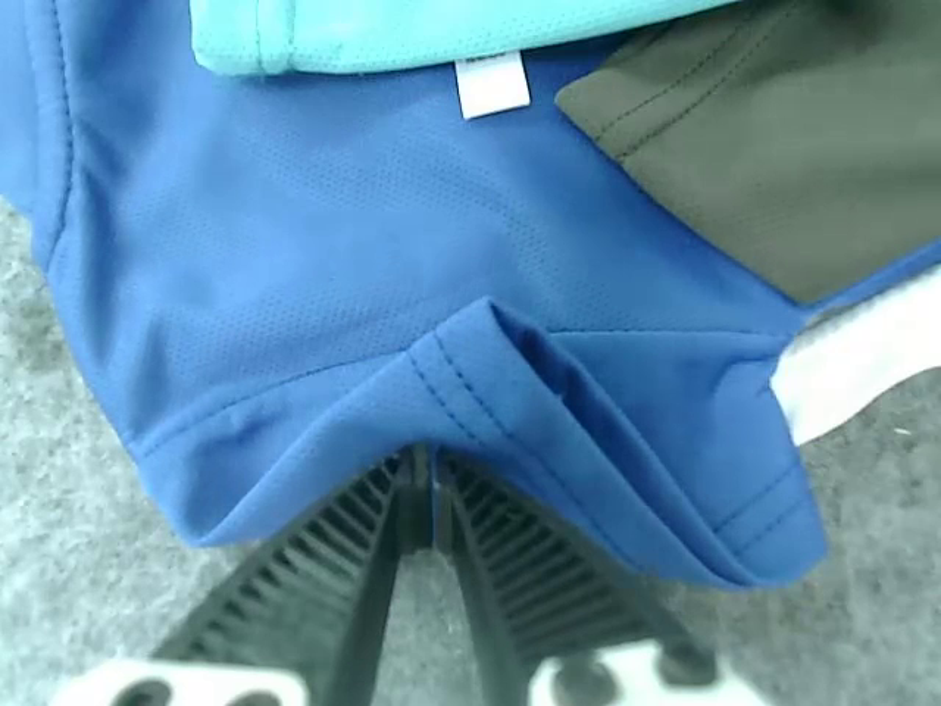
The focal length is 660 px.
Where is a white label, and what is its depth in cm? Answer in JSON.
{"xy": [491, 84], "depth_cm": 13.8}
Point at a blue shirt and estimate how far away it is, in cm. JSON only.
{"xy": [294, 249], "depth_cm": 13.2}
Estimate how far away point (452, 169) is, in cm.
13.3
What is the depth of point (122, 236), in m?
0.135
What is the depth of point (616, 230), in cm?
13.4
